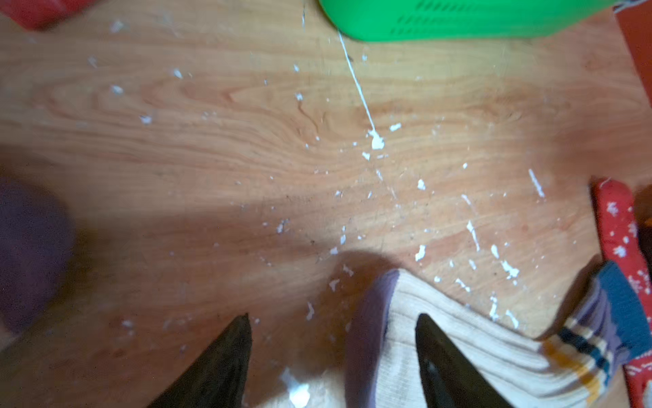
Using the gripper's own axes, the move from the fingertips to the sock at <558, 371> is 168 millimeters to the right, 95 millimeters down and 33 millimeters forward.
